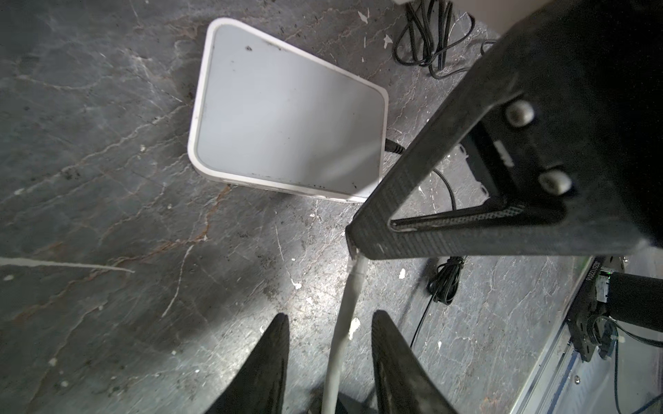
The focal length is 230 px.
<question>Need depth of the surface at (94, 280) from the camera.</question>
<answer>3.9in.</answer>
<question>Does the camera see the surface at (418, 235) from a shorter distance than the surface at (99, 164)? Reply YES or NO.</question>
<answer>YES</answer>
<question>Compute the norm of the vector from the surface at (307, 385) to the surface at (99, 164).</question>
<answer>They're about 6.0in apart.</answer>
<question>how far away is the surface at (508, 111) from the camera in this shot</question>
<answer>Around 2.6in.</answer>
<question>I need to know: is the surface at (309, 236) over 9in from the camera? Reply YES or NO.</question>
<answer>NO</answer>
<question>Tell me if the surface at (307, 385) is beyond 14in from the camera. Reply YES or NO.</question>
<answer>NO</answer>
